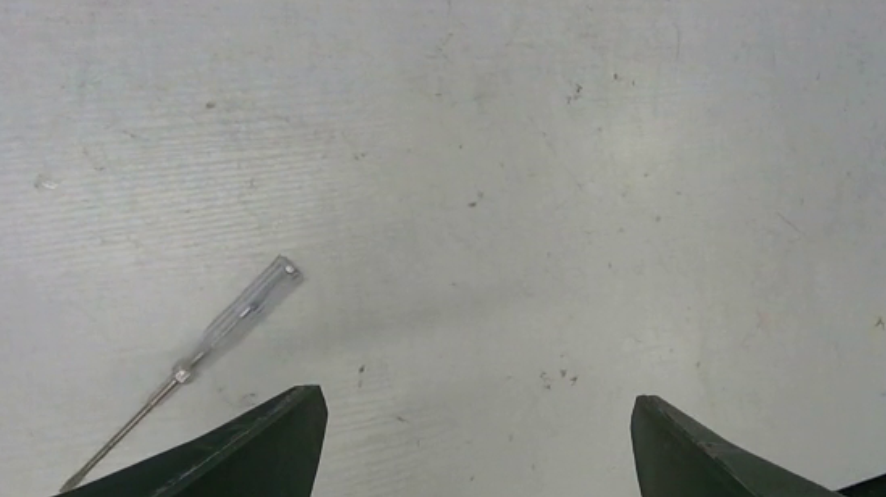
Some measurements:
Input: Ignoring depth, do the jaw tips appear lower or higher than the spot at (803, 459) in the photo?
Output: higher
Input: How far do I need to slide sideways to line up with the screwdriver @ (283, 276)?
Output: 9.3 cm left
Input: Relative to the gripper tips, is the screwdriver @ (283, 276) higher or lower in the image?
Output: higher
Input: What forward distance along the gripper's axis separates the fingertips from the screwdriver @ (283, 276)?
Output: about 11.8 cm
